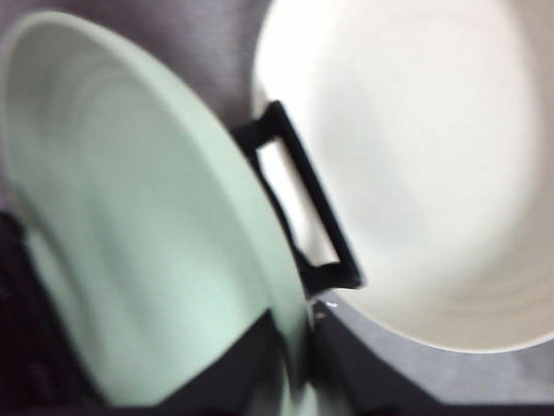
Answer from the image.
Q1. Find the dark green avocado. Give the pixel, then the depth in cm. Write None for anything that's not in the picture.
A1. None

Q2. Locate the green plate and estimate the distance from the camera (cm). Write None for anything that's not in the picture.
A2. (137, 243), 17.6 cm

